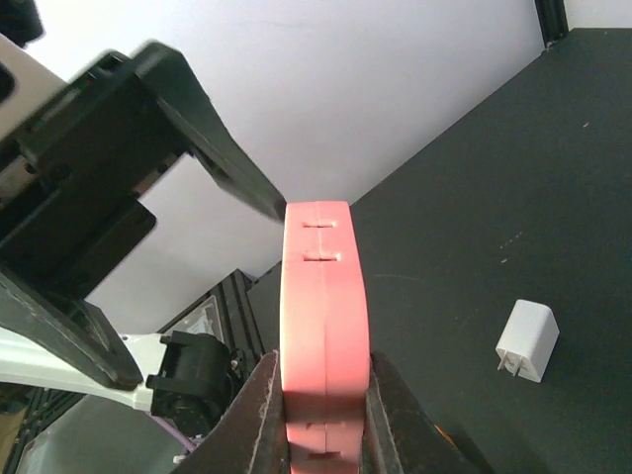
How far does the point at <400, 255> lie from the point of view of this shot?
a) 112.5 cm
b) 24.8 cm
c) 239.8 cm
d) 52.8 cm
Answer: d
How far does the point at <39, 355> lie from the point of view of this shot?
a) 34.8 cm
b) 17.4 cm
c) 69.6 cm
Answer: a
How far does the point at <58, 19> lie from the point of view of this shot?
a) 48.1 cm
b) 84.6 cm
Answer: a
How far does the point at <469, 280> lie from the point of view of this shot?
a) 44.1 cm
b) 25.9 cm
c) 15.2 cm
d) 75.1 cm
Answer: a
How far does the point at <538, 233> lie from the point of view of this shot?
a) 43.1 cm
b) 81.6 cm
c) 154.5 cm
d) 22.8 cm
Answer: a
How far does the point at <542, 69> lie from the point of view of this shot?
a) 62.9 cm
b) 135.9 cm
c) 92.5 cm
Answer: a
